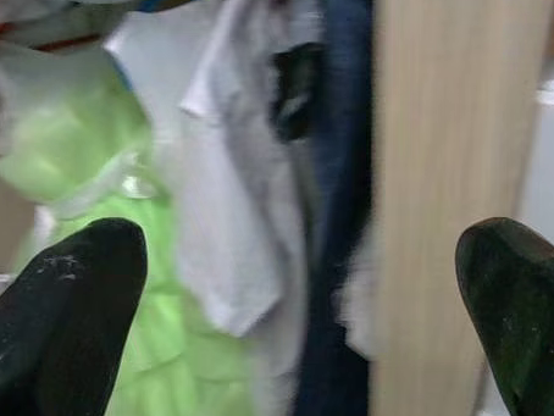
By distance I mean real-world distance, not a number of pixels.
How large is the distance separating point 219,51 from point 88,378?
36.9 cm

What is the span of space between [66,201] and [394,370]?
0.468m

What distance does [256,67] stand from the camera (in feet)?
1.428

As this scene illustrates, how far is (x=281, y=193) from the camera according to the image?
464 mm

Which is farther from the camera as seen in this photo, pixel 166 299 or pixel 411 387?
pixel 166 299

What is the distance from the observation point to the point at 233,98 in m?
0.416

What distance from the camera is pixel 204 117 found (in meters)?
0.401

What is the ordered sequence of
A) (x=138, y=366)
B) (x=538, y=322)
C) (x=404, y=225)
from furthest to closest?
(x=138, y=366), (x=404, y=225), (x=538, y=322)

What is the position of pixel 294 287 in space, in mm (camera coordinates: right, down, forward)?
(18, 79, 492)

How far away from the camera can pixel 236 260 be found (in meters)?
0.425

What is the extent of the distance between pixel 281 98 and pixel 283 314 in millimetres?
247

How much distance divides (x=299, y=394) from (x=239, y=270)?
0.372 ft

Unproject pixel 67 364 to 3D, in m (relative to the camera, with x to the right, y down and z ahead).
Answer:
(-0.027, 0.020, 0.064)

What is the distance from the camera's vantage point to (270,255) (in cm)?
43.9

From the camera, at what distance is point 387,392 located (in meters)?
0.272

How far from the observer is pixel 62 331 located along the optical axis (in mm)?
63

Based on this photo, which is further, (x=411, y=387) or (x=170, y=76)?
(x=170, y=76)

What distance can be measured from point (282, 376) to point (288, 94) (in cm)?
32.7

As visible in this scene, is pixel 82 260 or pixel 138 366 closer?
pixel 82 260

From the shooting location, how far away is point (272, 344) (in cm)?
51.7

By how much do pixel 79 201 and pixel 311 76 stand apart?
1.269ft

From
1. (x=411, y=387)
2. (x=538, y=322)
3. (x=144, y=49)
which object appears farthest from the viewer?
(x=144, y=49)

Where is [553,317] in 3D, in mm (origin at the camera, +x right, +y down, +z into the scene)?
(39, 16, 70)
